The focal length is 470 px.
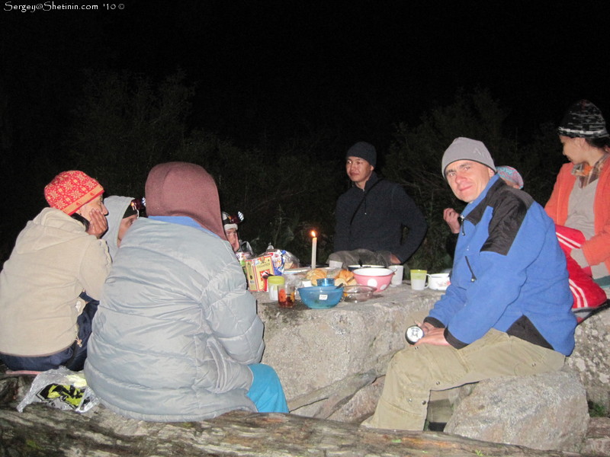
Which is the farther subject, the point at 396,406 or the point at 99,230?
the point at 99,230

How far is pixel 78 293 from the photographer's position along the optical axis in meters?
2.58

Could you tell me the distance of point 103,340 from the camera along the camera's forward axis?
6.70ft

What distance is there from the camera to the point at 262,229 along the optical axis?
28.9 feet

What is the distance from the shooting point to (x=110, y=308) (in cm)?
203

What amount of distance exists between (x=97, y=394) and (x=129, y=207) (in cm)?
179

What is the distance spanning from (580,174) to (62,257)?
11.5 ft

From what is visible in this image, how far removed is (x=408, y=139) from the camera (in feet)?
27.9

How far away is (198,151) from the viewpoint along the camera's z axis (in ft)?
26.8

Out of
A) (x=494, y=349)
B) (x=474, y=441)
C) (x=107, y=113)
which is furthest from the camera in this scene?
(x=107, y=113)

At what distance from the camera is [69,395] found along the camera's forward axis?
2373 mm

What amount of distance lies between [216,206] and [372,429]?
1.25m

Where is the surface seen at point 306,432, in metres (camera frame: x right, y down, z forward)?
(0.01, 0.92, 2.12)

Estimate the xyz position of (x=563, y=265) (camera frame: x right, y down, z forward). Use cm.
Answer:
(134, 19, 243)

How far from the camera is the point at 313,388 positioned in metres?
2.88

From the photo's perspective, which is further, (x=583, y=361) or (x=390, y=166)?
(x=390, y=166)

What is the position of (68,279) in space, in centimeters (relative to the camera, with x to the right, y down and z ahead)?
(-126, 27, 250)

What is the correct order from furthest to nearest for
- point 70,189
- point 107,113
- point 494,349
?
1. point 107,113
2. point 70,189
3. point 494,349

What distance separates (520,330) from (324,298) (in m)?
1.07

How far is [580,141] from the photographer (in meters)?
3.36

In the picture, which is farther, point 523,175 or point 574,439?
point 523,175

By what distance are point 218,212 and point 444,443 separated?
1417mm

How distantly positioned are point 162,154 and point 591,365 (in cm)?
682
